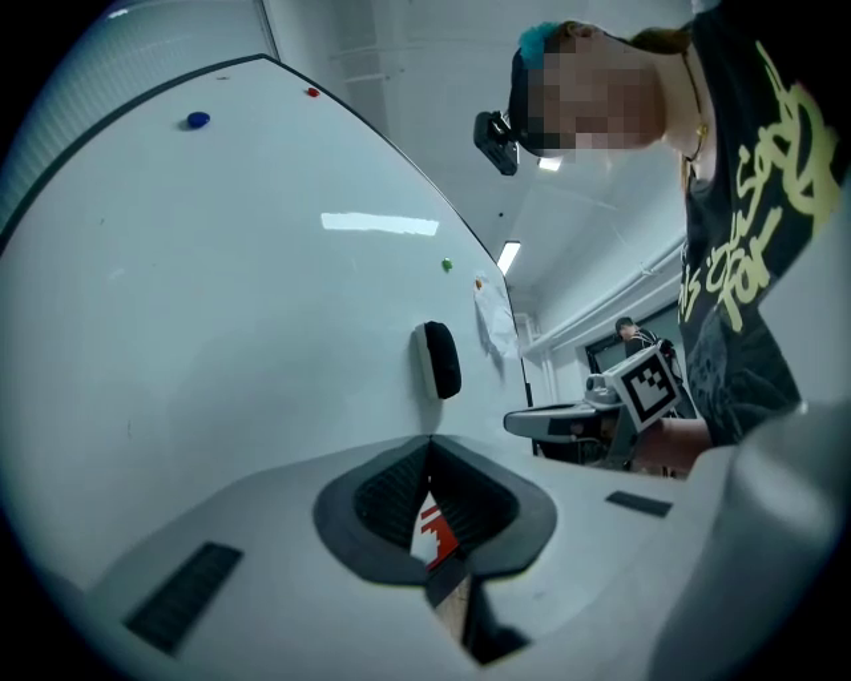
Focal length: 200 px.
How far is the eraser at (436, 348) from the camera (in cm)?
29.1
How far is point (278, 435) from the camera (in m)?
0.136
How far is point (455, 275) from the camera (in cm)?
49.0
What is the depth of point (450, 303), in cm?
42.7
